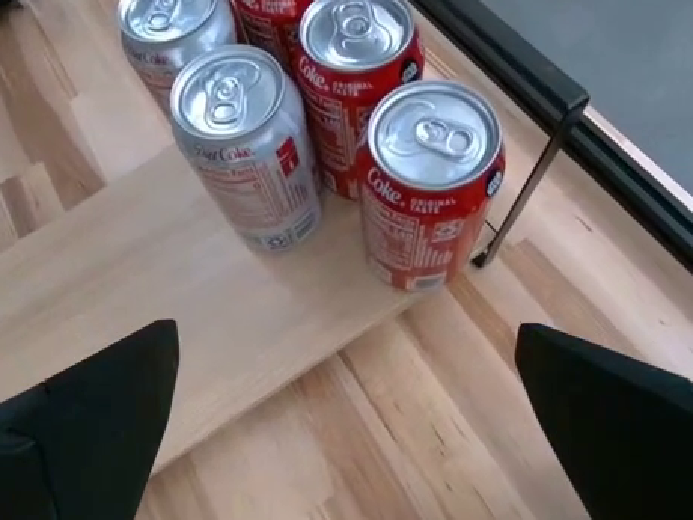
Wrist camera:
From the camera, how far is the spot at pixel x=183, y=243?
Depth: 33.2 centimetres.
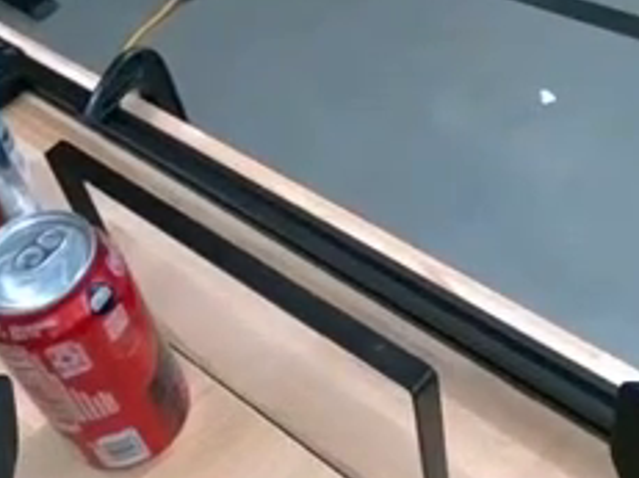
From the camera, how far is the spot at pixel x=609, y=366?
Depth: 46.0 centimetres.
